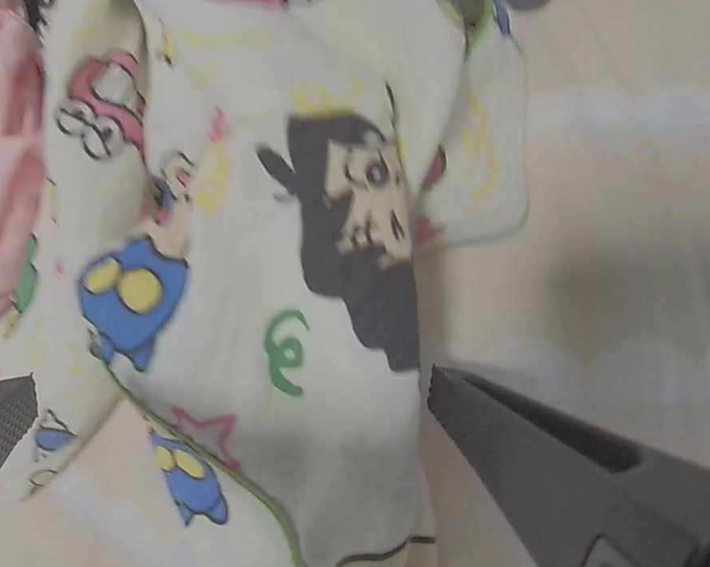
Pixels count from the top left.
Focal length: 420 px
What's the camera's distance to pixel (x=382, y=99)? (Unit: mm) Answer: 87 mm
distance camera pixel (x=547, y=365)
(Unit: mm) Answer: 108 mm
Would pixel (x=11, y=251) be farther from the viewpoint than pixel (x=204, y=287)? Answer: yes
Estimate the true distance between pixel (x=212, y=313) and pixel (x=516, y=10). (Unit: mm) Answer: 136 mm
